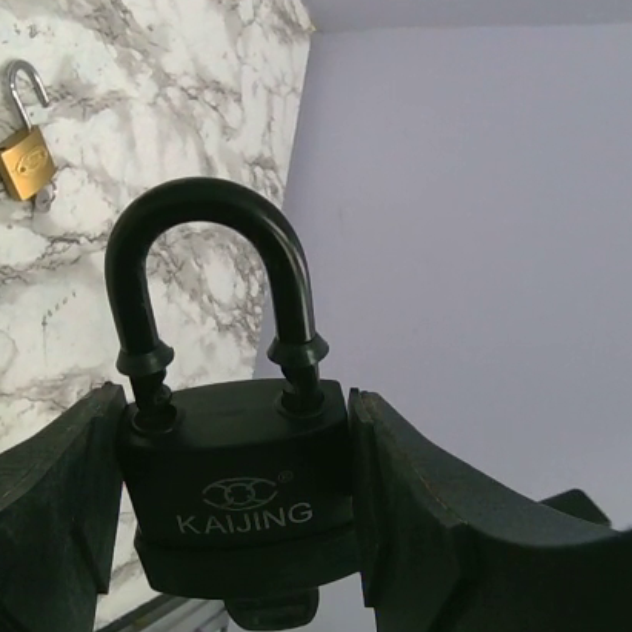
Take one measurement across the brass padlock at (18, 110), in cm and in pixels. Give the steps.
Physical size: about 7.7 cm
Opposite edges: (14, 62), (26, 198)
Size in the image = sqrt((26 - 14)^2 + (198 - 62)^2) = 137 px
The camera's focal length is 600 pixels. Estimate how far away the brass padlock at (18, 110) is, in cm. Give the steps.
Distance = focal length * physical size / size in the image = 600 * 7.7 / 137 = 33.7 cm
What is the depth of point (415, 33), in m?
0.788
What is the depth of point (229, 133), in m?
0.618
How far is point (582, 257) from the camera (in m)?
0.686
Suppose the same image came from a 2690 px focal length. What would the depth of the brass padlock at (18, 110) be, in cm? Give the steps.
Distance = focal length * physical size / size in the image = 2690 * 7.7 / 137 = 151.2 cm
